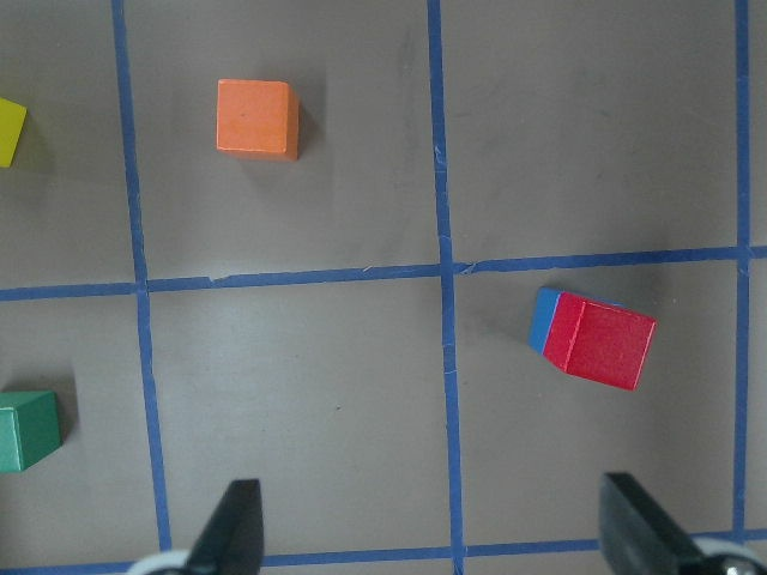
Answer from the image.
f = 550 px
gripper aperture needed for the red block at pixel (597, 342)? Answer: 0.063 m
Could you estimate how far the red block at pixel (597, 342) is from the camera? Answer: 0.357 m
